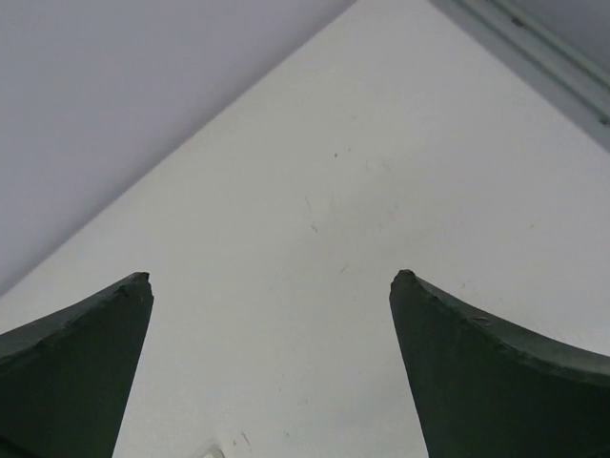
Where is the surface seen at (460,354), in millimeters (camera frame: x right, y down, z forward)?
(36, 29, 97)

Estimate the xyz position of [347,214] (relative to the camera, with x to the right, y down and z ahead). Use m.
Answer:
(0.053, -0.018, 0.525)

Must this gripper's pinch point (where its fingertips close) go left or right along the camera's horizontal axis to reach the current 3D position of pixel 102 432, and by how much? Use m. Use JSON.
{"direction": "left", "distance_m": 0.041}

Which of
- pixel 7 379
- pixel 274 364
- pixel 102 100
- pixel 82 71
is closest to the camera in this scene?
pixel 7 379

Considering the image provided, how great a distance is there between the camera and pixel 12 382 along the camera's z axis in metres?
0.067

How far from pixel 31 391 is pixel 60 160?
0.662 metres

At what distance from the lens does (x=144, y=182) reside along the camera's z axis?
0.717 m

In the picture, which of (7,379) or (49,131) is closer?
(7,379)

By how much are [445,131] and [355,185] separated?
124mm

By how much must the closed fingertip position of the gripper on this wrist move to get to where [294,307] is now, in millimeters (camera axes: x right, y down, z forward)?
(-2, 79, 363)

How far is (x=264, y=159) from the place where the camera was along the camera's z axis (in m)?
0.615

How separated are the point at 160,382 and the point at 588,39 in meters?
0.634

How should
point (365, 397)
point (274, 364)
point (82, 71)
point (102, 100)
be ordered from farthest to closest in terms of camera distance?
point (102, 100), point (82, 71), point (274, 364), point (365, 397)

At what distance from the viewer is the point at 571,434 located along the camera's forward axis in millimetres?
63

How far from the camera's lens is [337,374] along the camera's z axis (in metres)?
0.462

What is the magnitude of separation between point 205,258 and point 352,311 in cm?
24.0

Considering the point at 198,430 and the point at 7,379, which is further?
the point at 198,430

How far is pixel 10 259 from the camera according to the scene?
0.726 meters

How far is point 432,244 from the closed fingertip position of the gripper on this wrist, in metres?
0.353

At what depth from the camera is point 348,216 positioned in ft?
1.717

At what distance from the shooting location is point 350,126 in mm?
570

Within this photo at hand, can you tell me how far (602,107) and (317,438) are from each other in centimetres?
44.9

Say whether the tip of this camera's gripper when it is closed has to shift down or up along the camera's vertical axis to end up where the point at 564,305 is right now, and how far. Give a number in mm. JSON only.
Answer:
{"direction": "down", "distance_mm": 52}

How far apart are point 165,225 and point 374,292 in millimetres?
364

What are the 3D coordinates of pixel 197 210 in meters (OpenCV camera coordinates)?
(-0.169, -0.029, 0.637)

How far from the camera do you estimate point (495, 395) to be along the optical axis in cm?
8.3

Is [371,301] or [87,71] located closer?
[371,301]
